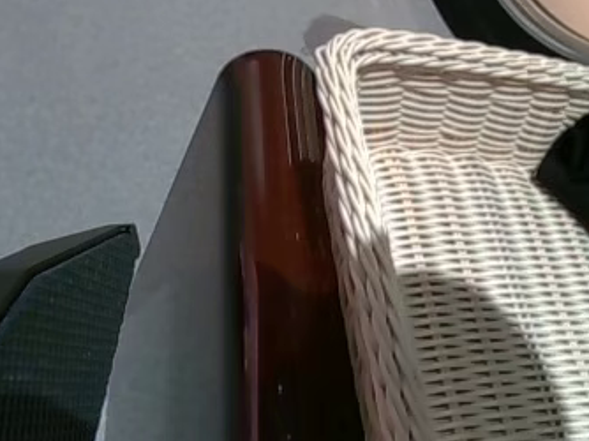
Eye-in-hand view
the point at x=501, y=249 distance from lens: 350 mm.
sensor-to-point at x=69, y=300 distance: 92 mm.
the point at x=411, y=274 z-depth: 326 mm.
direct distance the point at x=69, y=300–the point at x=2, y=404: 17 mm.
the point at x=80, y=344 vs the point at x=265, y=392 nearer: The point at x=80, y=344.
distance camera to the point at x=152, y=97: 739 mm.
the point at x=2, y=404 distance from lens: 77 mm.
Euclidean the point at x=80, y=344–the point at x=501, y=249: 289 mm.
